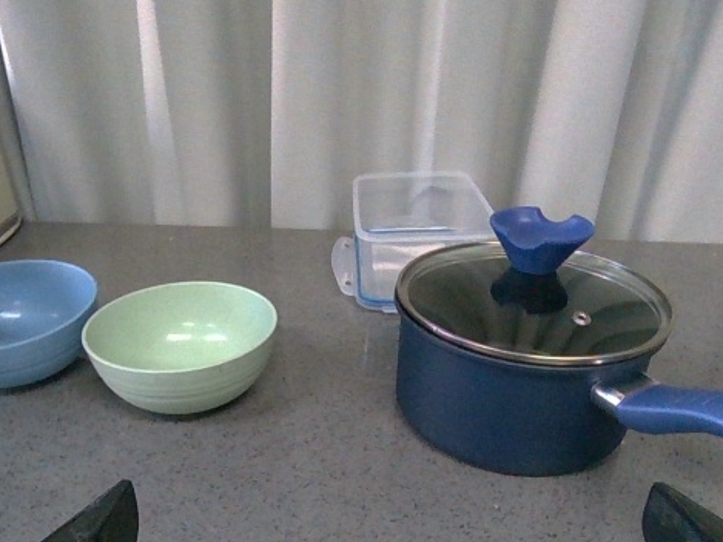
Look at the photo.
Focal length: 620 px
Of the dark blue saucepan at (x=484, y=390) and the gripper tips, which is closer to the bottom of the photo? The gripper tips.
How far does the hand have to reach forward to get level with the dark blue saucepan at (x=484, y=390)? Approx. 0.223 m.
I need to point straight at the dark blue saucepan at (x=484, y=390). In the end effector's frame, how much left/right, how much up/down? 0.081 m to the right / 0.123 m down.
